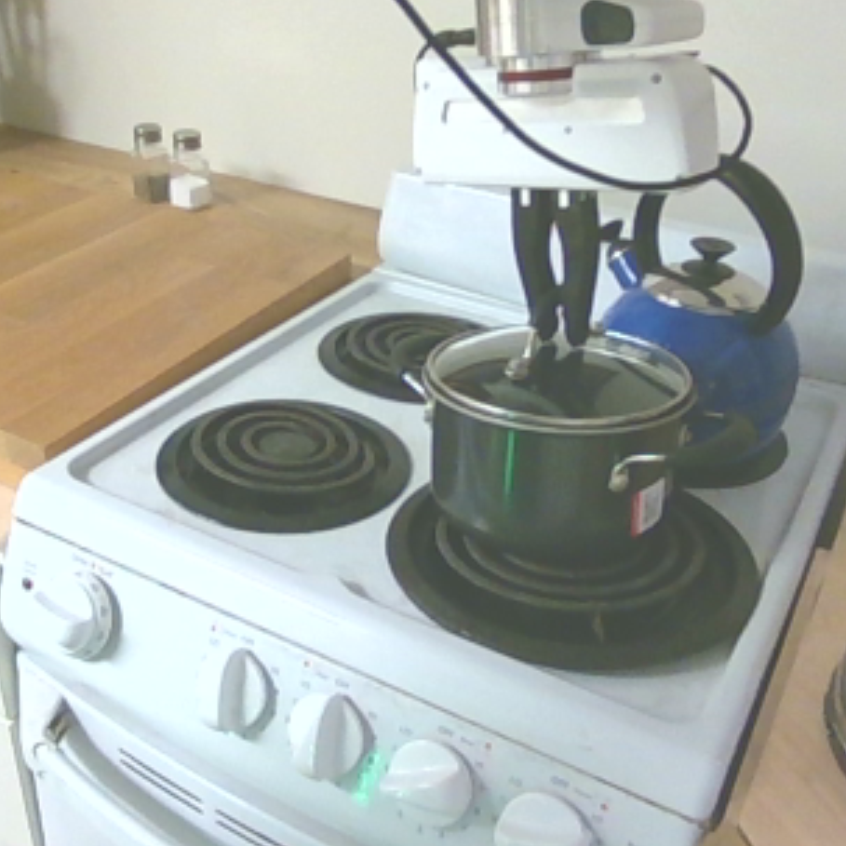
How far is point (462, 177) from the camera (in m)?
0.706
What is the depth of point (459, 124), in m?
0.695
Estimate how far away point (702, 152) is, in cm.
59.7
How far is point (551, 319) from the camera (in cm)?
70.2
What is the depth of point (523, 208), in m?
0.686
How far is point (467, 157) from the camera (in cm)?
69.7
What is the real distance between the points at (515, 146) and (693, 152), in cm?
11.6
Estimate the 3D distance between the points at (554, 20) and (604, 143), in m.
0.074
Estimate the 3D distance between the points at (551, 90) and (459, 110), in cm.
7.1
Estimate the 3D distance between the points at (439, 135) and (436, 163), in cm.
1.8
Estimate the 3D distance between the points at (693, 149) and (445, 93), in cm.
17.2
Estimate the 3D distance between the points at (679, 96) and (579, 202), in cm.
9.4
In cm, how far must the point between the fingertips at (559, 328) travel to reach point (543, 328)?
1.2
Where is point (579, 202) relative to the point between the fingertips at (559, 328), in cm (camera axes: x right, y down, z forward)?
0.2, -7.2, -4.9
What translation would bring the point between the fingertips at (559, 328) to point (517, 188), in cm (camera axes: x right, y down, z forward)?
-3.0, -8.6, -2.0
